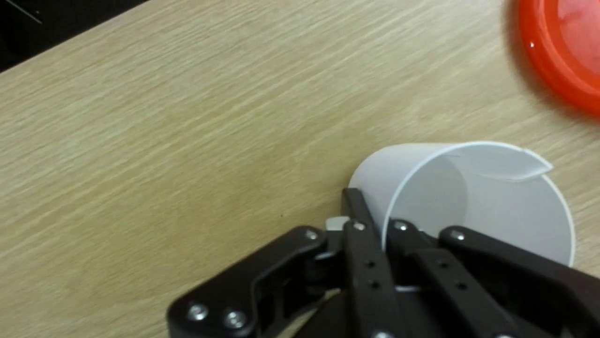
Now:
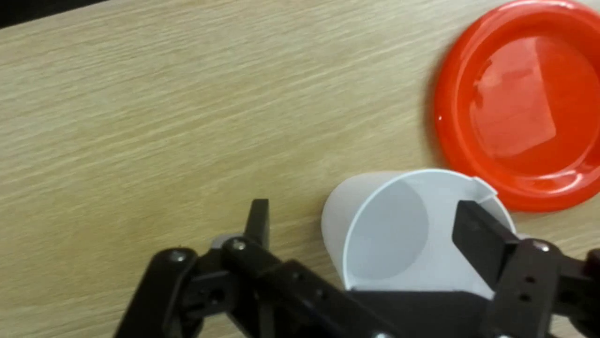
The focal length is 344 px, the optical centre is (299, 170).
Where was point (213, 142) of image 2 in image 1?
[298, 107]
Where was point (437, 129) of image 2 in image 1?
[529, 56]
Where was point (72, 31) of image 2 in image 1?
[147, 22]
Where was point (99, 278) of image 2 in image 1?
[208, 261]
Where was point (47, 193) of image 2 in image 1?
[146, 184]
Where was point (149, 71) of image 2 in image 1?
[224, 48]
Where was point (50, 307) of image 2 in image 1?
[166, 297]
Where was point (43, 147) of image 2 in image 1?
[137, 139]
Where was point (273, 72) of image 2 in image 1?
[345, 27]
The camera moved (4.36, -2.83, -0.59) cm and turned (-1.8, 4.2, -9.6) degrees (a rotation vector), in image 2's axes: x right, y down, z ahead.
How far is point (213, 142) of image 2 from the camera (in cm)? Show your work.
Match in image 1: (298, 107)
Lens distortion: small
Corrected for the turn = (298, 107) rotated by (1.8, -4.2, 9.6) degrees = (284, 94)
Disparity in x = 284 - 213 = 71 px
Pixels from centre = 284 - 299 = -15 px
Depth = (focal length · move right - pixels from centre · move ahead) / disparity = (344 · 4.36 - (-15) · (-0.59)) / 71 = (1499.84 - 8.85) / 71 = 1490.99 / 71 = 21.0 cm
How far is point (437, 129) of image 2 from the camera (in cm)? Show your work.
Match in image 1: (529, 56)
Lens distortion: small
Corrected for the turn = (529, 56) rotated by (1.8, -4.2, 9.6) degrees = (512, 86)
Disparity in x = 512 - 437 = 75 px
Pixels from centre = 512 - 299 = 213 px
Depth = (focal length · move right - pixels from centre · move ahead) / disparity = (344 · 4.36 - 213 · (-0.59)) / 75 = (1499.84 - (-125.67)) / 75 = 1625.51 / 75 = 21.7 cm
